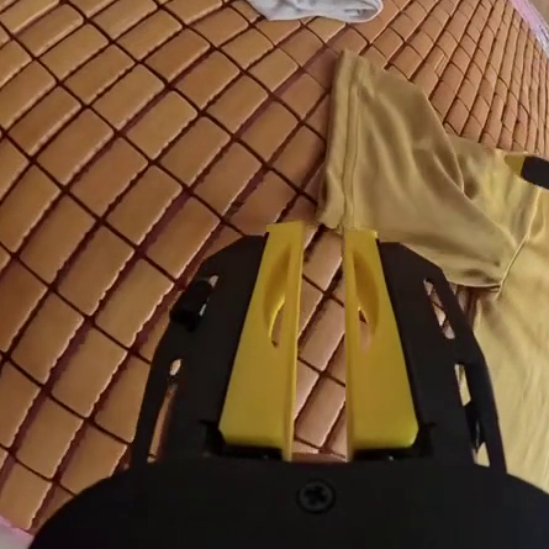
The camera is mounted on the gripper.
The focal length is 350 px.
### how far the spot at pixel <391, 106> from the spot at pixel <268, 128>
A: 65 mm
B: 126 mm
B

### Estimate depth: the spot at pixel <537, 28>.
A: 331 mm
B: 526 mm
B

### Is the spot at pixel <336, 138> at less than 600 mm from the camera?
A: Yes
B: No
A

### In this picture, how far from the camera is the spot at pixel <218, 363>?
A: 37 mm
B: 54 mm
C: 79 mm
C

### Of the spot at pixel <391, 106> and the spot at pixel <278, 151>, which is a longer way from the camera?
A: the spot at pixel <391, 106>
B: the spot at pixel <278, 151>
A

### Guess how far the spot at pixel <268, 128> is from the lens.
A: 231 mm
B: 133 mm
A

